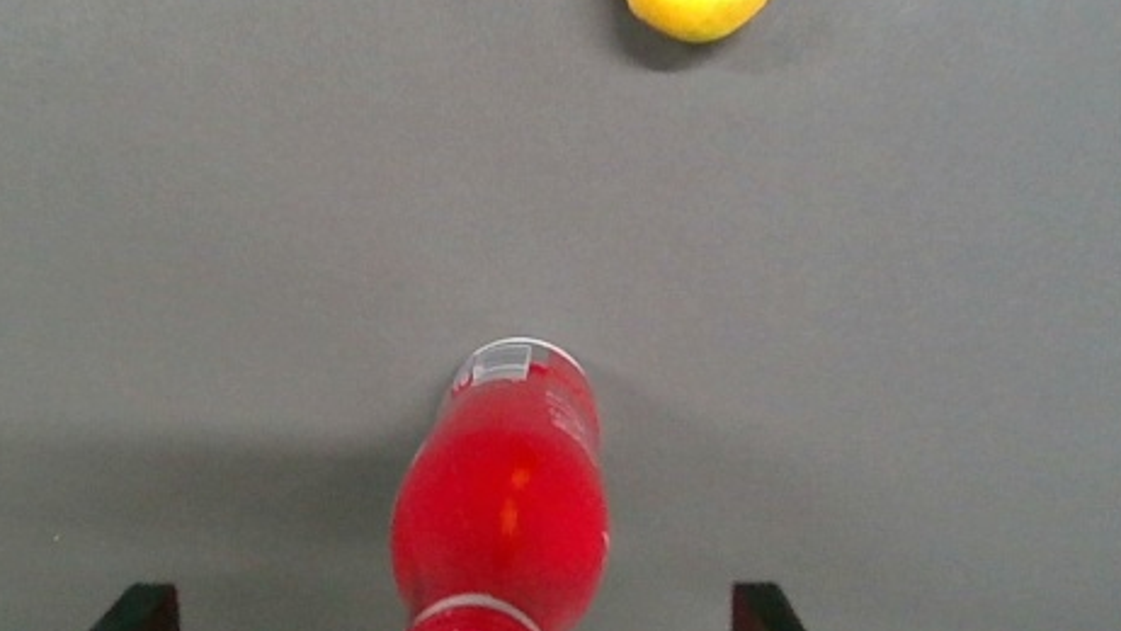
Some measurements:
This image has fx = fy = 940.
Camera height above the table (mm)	323
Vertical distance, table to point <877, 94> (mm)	0
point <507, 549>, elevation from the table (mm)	153
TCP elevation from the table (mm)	177
